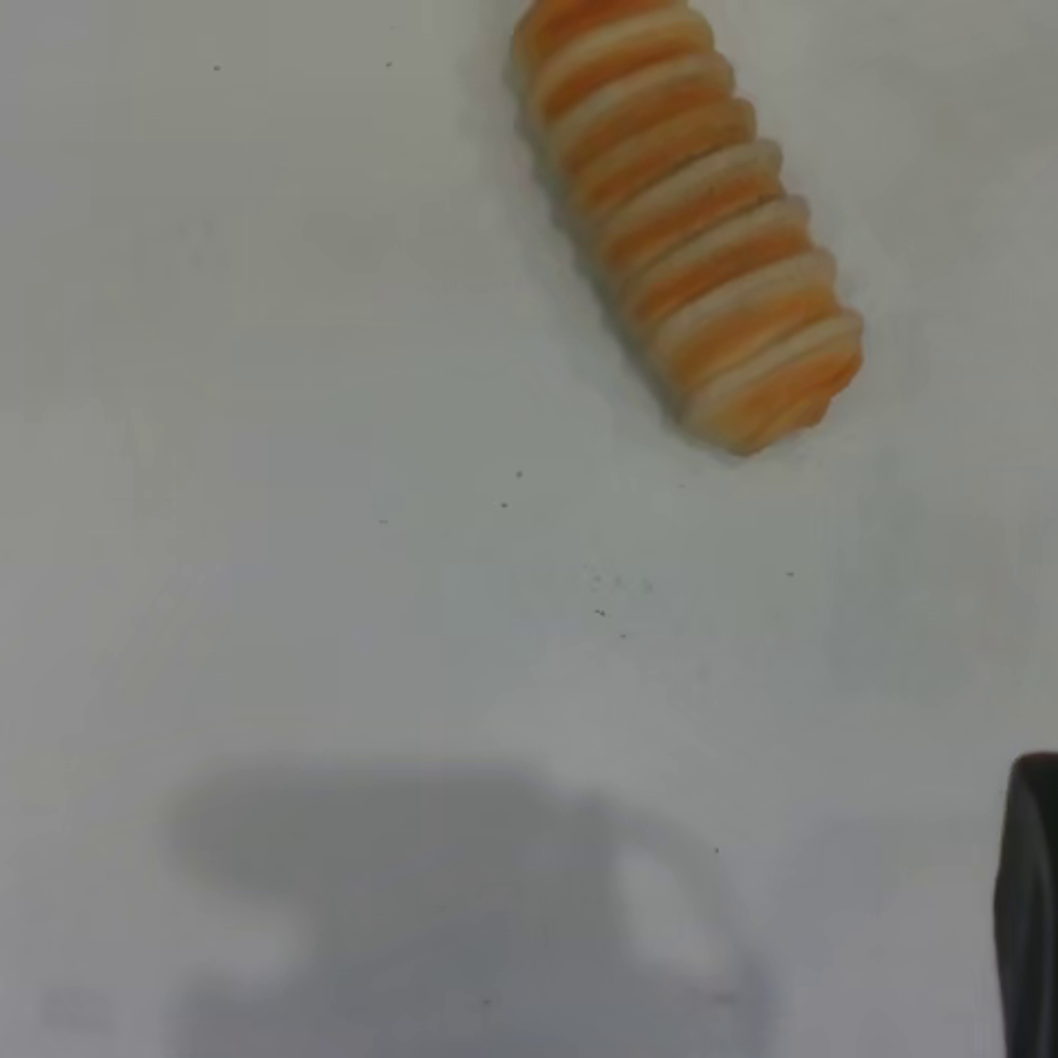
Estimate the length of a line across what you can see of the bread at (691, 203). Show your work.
Actual size ≈ 6.3 cm
Edge pixels: (584, 256), (780, 160)
Size in the image = √((780 - 584)² + (256 - 160)²) = 218 px
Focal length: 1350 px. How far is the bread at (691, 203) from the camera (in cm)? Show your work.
Distance = focal length · actual size / size in the image = 1350 · 6.3 / 218 = 39.0 cm
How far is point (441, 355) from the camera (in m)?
0.398
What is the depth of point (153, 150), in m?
0.393
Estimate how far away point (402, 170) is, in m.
0.405
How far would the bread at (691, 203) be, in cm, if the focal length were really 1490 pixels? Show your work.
Distance = focal length · actual size / size in the image = 1490 · 6.3 / 218 = 43.1 cm
